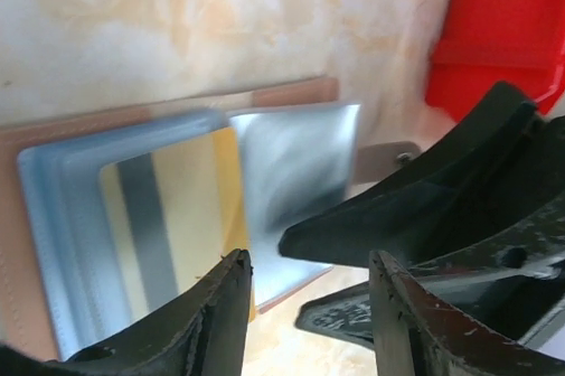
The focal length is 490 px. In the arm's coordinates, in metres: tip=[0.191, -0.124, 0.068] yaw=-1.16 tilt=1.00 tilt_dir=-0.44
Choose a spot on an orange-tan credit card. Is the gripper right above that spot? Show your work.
Orange-tan credit card: at (175, 206)
Spot straight below the gripper: (212, 227)
Gap right in the picture ≈ -0.016 m
Gap up in the picture ≈ 0.011 m
Picture right, in the arm's axes = (cos(yaw), sin(yaw)) = (cos(-1.16), sin(-1.16)) = (0.399, -0.917)
Picture up, in the arm's axes = (-sin(yaw), cos(yaw)) = (0.917, 0.399)
Move = gap right * picture right + gap up * picture up = -0.016 * (0.399, -0.917) + 0.011 * (0.917, 0.399) = (0.004, 0.019) m
Target = tip + move = (0.191, -0.124) + (0.004, 0.019) = (0.195, -0.105) m
Distance to move = sqrt(0.004^2 + 0.019^2) = 0.019 m
Lined up (within 0.02 m)? 0.019 < 0.02, so yes
